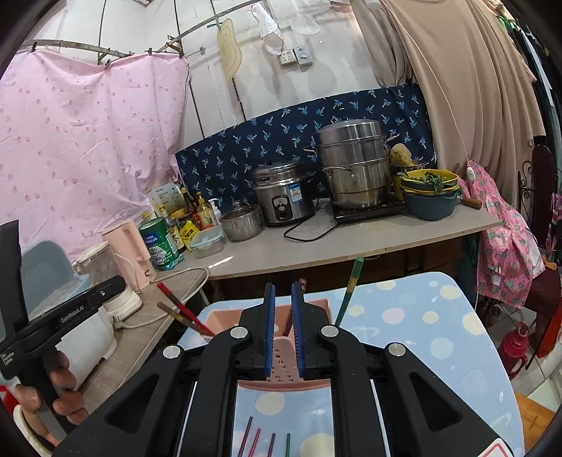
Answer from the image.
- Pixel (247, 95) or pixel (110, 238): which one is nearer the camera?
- Pixel (110, 238)
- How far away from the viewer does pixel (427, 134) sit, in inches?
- 32 inches
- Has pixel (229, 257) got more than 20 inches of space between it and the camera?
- Yes
